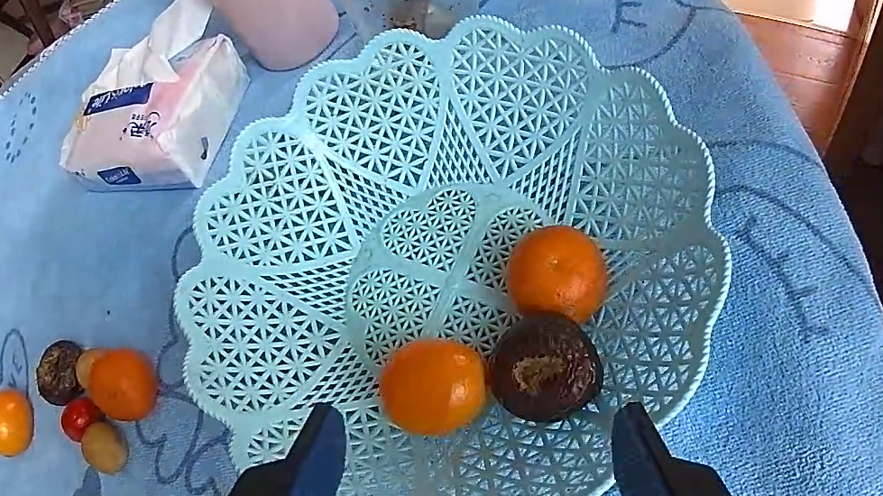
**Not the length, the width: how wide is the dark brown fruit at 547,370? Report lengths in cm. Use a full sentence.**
The estimated width of the dark brown fruit at 547,370 is 4.0 cm.

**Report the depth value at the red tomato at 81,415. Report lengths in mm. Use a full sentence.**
The range from the camera to the red tomato at 81,415 is 241 mm.

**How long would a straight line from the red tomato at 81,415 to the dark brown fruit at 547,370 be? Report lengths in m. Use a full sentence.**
In the real scene, the red tomato at 81,415 and the dark brown fruit at 547,370 are separated by 0.249 m, point to point.

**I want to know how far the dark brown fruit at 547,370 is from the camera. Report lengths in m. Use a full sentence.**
Seen from the camera, the dark brown fruit at 547,370 lies at a depth of 0.192 m.

